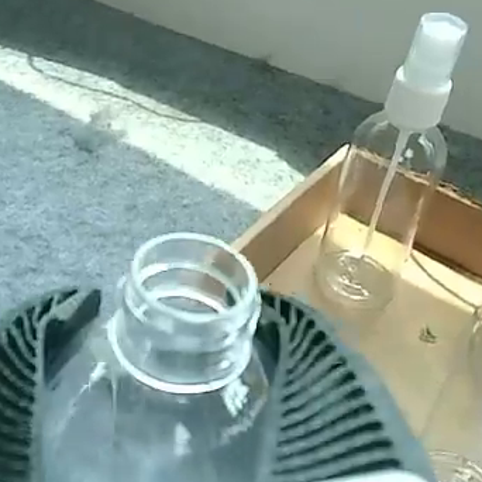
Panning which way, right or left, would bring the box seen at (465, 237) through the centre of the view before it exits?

right

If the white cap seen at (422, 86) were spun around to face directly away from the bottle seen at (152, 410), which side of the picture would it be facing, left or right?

right

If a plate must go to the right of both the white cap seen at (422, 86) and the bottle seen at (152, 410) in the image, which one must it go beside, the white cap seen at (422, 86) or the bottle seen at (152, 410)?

the white cap

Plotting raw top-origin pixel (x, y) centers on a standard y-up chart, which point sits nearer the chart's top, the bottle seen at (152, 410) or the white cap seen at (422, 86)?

the bottle

